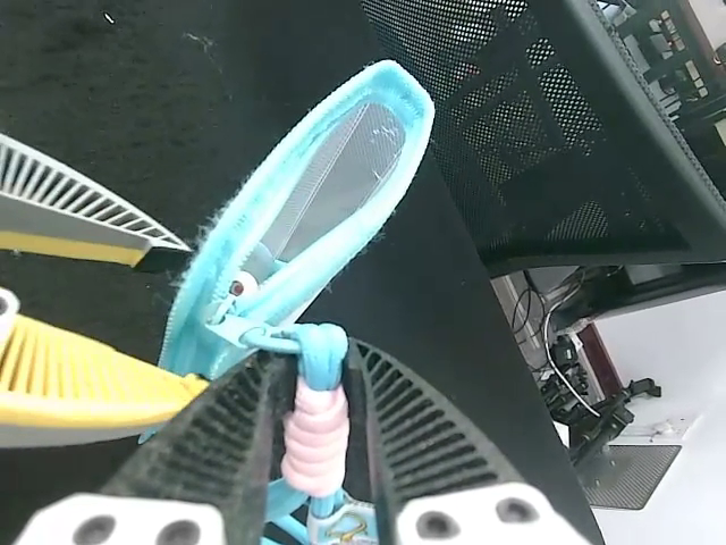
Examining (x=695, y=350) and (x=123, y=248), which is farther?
(x=695, y=350)

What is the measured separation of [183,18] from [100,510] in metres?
0.404

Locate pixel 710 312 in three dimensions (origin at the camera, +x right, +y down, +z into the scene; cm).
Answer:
(84.4, 10.8, 123.2)

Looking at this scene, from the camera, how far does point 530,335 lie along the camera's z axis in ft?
4.661

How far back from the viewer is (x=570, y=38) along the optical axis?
404mm

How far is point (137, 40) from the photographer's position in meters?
0.368

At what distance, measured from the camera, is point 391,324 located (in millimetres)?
416

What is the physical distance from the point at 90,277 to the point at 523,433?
371mm

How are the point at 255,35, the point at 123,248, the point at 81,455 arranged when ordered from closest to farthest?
the point at 123,248 < the point at 81,455 < the point at 255,35

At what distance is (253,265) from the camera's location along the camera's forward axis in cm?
15.5

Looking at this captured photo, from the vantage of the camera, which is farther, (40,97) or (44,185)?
(40,97)

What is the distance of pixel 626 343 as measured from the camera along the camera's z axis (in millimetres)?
1414

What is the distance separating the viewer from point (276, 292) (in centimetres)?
14.6

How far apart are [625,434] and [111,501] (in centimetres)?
144.3

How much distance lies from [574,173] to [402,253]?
0.185 meters

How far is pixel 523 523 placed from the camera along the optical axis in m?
0.078

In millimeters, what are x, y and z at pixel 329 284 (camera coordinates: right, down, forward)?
(-21, 13, 394)

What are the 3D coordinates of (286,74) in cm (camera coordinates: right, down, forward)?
(-6.0, -16.3, 43.5)

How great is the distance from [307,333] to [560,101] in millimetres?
424

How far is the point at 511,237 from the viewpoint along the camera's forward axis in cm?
56.9

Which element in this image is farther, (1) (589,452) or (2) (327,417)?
(1) (589,452)

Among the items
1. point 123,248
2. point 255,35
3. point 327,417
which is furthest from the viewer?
point 255,35

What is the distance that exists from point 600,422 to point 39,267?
1319 mm
